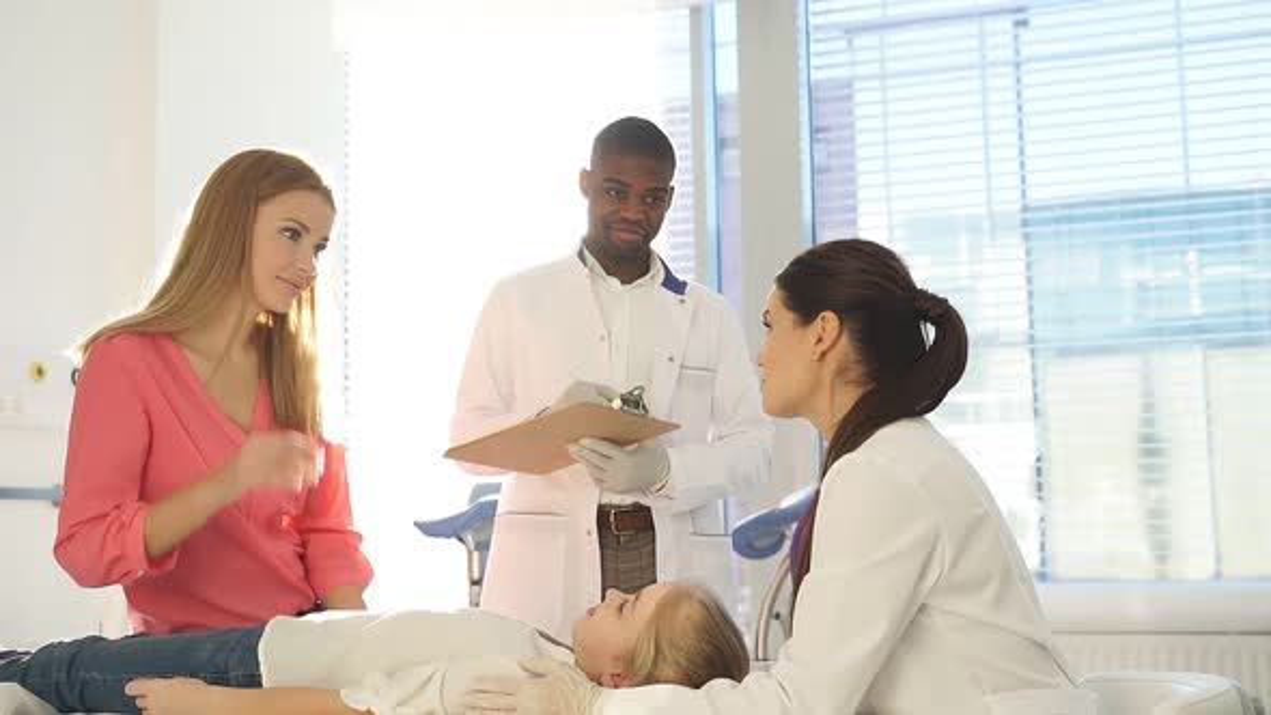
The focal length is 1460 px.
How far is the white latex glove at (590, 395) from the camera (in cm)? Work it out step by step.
Edges: (556, 398), (618, 394)
True span: about 9.8 cm
Span in pixels = sqrt((618 - 556)^2 + (398 - 394)^2) = 62 px
Depth = focal length * true span / span in pixels = 1460 * 9.8 / 62 = 230.8 cm
